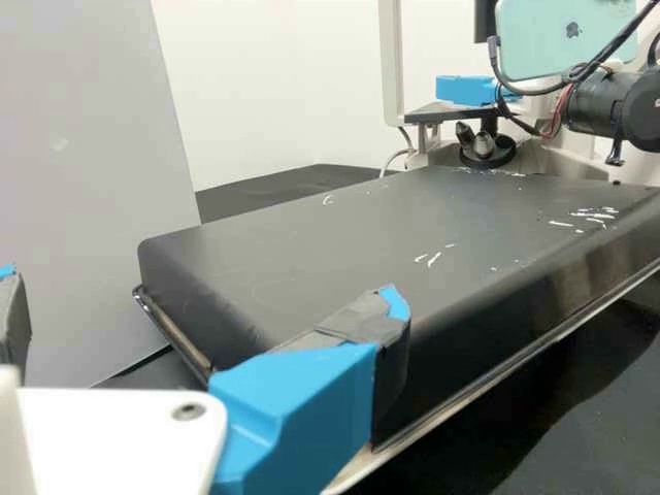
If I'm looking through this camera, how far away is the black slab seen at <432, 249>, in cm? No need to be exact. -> 30 cm
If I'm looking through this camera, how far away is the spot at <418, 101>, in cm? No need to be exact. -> 102 cm
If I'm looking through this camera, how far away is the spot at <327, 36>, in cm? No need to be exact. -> 110 cm
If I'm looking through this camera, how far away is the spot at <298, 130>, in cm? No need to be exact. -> 122 cm
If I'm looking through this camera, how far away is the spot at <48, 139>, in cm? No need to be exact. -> 33 cm
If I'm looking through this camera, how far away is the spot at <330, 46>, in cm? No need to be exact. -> 111 cm
